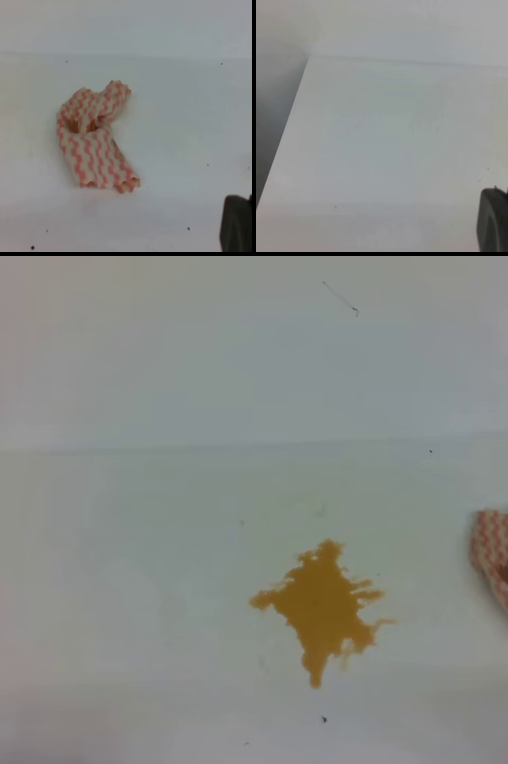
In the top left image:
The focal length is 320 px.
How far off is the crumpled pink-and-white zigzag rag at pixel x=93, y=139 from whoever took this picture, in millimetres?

~359mm

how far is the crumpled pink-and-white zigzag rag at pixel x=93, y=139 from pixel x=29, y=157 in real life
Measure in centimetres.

~7.9cm

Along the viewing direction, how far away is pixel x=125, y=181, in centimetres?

~33.7cm

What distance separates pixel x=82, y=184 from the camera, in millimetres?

~316mm

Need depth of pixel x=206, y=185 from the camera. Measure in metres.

~0.354m

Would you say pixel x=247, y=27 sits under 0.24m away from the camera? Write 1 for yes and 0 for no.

0

